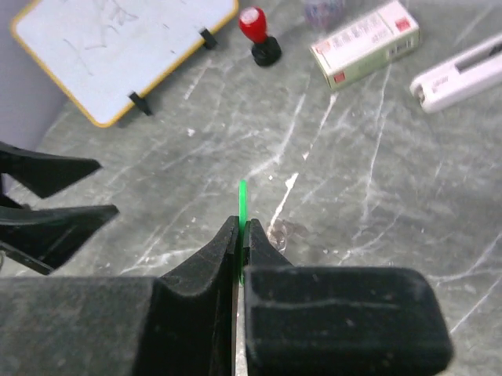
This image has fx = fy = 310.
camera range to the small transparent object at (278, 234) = 353 mm.
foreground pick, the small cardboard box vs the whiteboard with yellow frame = The small cardboard box.
